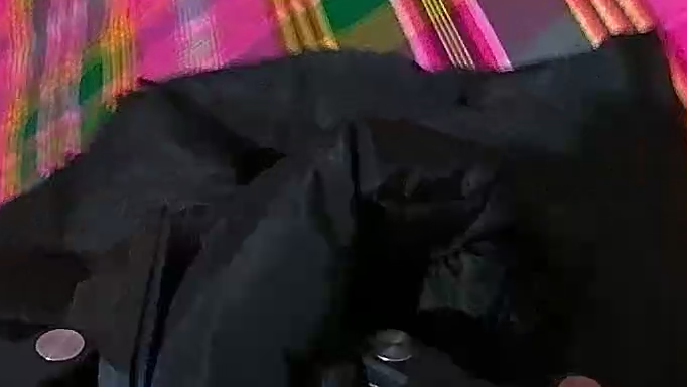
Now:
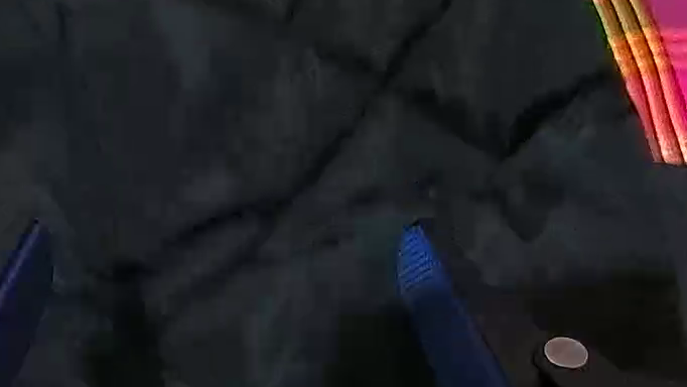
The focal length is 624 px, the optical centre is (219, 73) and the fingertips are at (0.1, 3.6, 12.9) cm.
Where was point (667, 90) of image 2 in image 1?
out of view
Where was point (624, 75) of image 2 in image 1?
out of view
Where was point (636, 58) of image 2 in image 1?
out of view
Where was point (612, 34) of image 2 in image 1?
out of view
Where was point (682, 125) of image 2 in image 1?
out of view
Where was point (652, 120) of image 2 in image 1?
out of view
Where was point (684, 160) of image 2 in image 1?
[622, 20]
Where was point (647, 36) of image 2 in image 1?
out of view
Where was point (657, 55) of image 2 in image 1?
out of view
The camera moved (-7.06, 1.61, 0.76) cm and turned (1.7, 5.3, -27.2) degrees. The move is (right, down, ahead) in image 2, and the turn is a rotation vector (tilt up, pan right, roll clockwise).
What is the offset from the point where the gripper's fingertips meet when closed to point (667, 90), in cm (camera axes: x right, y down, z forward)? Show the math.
Same point in image 1: out of view, so can't triangulate
Estimated depth: about 24.6 cm
Right of the camera: about 21.8 cm
Down from the camera: about 0.8 cm
From the fingertips = (right, down, depth) - fingertips = (21.8, 0.8, 24.6) - (0.1, 3.6, 12.9) = (21.7, -2.8, 11.7) cm
Would closing now pinch that exact spot? no
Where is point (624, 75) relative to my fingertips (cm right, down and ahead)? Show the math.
Same point in image 1: out of view, so can't triangulate
Estimated depth: about 26.1 cm
Right of the camera: about 20.0 cm
Down from the camera: about 0.1 cm
From the fingertips = (right, down, depth) - fingertips = (20.0, 0.1, 26.1) - (0.1, 3.6, 12.9) = (19.9, -3.5, 13.2) cm
Would closing now pinch that exact spot? no
